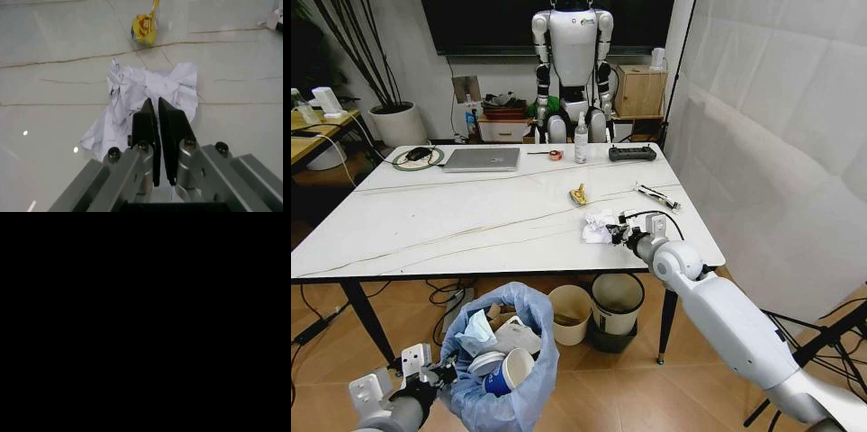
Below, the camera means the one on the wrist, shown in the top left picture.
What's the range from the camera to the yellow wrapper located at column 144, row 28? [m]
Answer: Roughly 0.288 meters.
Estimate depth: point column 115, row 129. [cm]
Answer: Roughly 16.8 centimeters.
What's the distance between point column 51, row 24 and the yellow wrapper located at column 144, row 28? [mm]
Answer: Roughly 312 millimeters.
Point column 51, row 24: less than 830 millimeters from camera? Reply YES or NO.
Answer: YES.
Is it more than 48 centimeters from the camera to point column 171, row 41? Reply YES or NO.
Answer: NO.
